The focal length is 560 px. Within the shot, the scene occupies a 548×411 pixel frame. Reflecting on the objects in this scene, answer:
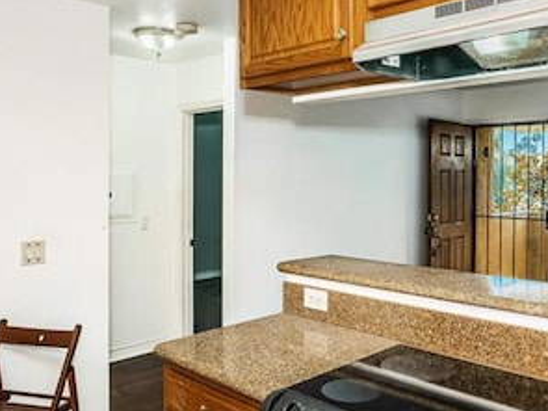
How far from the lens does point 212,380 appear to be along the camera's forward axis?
5.51ft

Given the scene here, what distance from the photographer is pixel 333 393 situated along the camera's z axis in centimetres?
148

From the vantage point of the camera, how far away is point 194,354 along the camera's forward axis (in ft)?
6.02

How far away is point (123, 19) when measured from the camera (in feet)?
11.1

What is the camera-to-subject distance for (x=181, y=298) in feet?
15.3

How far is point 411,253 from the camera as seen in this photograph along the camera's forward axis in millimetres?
4682

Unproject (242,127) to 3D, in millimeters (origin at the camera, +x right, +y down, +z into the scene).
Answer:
(-180, -466, 3358)

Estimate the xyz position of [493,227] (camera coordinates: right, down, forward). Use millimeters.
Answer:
(2185, 221, 5453)

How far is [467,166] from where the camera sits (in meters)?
5.16

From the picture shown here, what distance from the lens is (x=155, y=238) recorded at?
15.1 ft

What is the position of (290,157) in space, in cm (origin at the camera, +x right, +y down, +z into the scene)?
(12, -31, 363)

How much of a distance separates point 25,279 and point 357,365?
1981mm

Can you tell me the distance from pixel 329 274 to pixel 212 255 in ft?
11.7

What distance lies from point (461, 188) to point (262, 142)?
2.45m

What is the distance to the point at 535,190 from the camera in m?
5.16

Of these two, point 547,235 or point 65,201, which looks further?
point 547,235

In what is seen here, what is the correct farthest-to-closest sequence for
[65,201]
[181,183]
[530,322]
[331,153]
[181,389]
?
[181,183], [331,153], [65,201], [181,389], [530,322]

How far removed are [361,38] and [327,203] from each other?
2154 mm

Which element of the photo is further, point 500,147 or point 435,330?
point 500,147

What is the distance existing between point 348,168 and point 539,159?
89.1 inches

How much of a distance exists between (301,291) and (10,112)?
5.73 ft

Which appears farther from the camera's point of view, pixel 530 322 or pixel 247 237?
pixel 247 237

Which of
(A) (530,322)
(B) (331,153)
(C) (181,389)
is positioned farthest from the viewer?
(B) (331,153)
